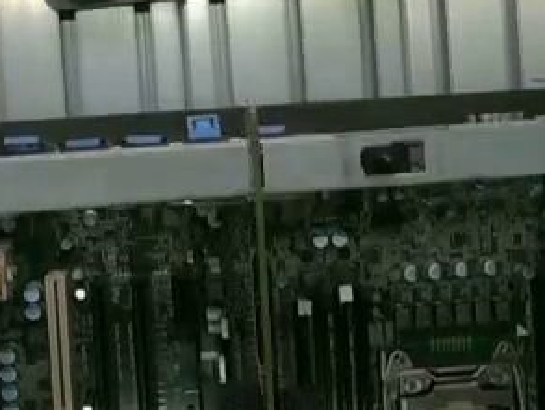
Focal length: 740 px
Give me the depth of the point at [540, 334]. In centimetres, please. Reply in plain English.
39.7cm.
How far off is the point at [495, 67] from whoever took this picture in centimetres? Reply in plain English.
40.2cm from the camera.
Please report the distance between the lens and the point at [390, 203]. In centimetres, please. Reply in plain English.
Looks like 38.0cm.
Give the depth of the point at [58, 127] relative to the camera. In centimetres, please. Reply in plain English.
Somewhere near 36.4cm.
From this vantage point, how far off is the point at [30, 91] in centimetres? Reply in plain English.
The point at [30, 91] sits about 37.6cm away.
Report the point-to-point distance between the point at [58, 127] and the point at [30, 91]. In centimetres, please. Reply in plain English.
3.0cm
